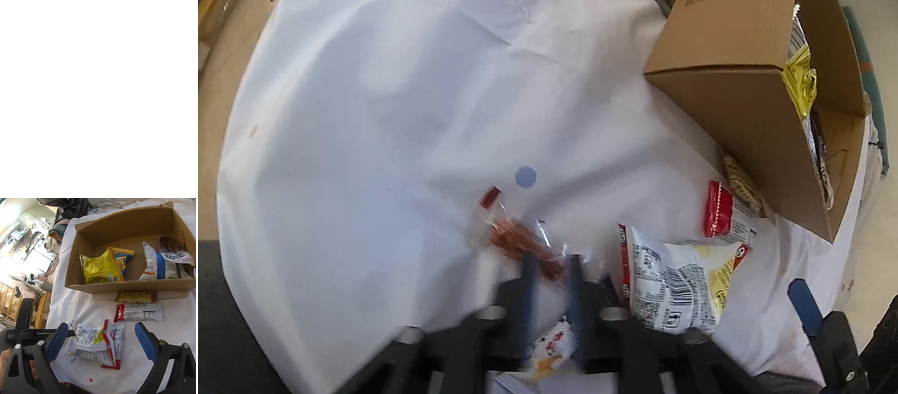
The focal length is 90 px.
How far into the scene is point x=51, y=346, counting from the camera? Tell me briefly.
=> Point x=51, y=346 is at a depth of 6.5 centimeters.
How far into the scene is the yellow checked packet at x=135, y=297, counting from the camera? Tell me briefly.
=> The yellow checked packet at x=135, y=297 is at a depth of 18.5 centimeters.
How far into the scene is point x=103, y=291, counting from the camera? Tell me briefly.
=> Point x=103, y=291 is at a depth of 21.6 centimeters.
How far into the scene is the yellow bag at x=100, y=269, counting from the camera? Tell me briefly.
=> The yellow bag at x=100, y=269 is at a depth of 17.9 centimeters.
